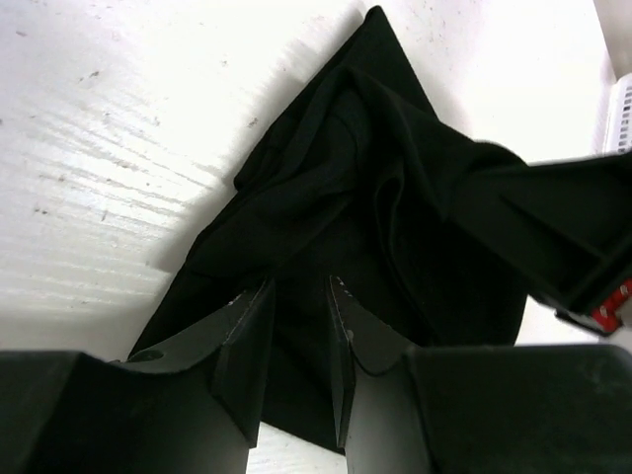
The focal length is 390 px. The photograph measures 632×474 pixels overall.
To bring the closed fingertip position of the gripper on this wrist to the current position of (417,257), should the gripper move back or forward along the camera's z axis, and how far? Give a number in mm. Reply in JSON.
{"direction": "forward", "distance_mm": 57}

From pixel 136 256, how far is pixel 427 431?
0.370 ft

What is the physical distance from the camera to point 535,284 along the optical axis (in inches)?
6.07

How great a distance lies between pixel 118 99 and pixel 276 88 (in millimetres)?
63

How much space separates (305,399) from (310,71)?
0.477ft

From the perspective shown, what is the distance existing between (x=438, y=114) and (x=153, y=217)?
0.620ft

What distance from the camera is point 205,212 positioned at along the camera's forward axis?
139 mm

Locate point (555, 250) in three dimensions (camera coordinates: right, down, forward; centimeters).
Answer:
(10.2, 0.3, 15.8)

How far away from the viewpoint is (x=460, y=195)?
0.575 ft

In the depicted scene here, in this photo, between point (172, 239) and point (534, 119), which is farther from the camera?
point (534, 119)

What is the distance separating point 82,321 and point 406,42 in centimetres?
20.6

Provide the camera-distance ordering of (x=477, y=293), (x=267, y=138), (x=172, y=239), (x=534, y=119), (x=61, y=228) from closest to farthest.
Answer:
(x=61, y=228), (x=172, y=239), (x=267, y=138), (x=477, y=293), (x=534, y=119)

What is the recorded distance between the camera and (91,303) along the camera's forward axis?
0.379 feet

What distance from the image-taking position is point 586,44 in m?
0.45

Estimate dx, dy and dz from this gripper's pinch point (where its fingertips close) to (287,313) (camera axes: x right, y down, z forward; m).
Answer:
(-0.004, 0.013, 0.012)

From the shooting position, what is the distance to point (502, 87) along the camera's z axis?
300mm

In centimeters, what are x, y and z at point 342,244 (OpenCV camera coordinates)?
(1.5, 0.1, 17.8)

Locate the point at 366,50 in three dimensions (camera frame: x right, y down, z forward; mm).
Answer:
(28, -92, 183)

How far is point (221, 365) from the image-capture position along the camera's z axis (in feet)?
0.24

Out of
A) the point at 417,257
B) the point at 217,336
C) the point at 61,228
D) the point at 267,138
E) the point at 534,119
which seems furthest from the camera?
the point at 534,119

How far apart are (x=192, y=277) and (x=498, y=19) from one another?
301 mm

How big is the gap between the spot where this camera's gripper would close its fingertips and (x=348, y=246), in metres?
0.04

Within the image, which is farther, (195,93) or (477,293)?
(477,293)

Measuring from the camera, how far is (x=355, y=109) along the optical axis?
170 millimetres

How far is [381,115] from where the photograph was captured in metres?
0.17

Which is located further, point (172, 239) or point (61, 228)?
point (172, 239)

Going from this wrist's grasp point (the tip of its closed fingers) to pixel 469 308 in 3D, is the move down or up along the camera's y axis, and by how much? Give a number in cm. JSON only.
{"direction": "down", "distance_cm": 2.3}
